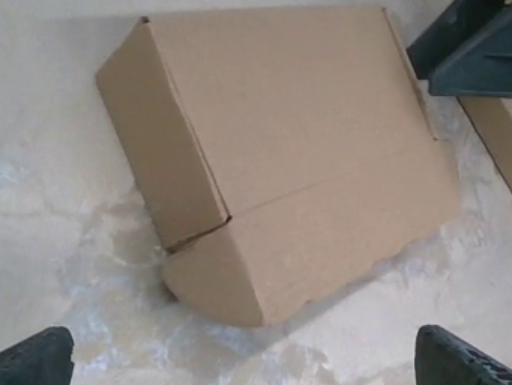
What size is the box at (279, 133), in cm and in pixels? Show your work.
Physical size ≈ 14.3 cm
Edges: (237, 10), (335, 293)
Size in the image = √((335 − 237)² + (293 − 10)²) = 299 px
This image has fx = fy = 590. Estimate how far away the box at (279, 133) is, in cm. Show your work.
Depth = focal length × physical size / size in the image = 590 × 14.3 / 299 = 28.2 cm
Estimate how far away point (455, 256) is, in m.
0.441
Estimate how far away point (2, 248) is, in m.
0.236
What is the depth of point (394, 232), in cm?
31.7
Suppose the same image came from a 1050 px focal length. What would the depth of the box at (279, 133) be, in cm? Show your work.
Depth = focal length × physical size / size in the image = 1050 × 14.3 / 299 = 50.2 cm
